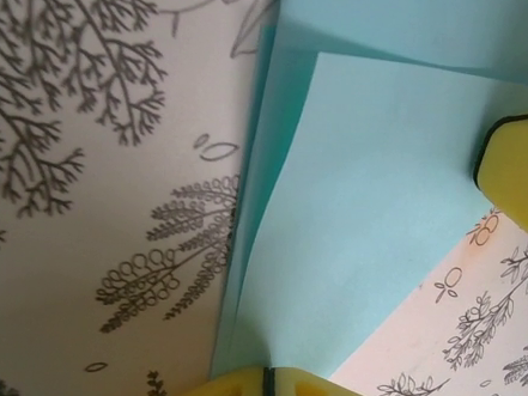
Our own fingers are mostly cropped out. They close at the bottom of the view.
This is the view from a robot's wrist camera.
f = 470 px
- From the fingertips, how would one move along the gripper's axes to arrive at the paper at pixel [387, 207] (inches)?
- right: 0.9 inches / up: 1.3 inches / forward: 0.6 inches
